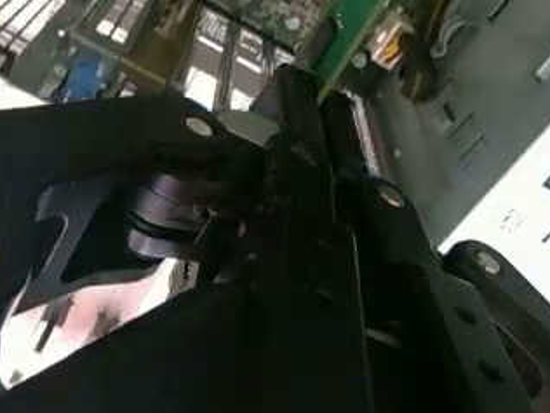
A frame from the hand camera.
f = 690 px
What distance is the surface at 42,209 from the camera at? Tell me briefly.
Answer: The z-distance from the camera to the surface at 42,209 is 9cm.
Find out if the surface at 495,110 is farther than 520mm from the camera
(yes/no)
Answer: No.
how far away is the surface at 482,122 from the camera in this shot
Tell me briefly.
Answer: In camera coordinates, the surface at 482,122 has a depth of 26cm.
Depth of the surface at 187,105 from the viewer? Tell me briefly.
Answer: Relative to the camera, the surface at 187,105 sits at a depth of 12cm.
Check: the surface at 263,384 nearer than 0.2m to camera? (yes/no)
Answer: Yes.
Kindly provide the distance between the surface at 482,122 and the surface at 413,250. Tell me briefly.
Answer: The real-world distance between the surface at 482,122 and the surface at 413,250 is approximately 16cm.
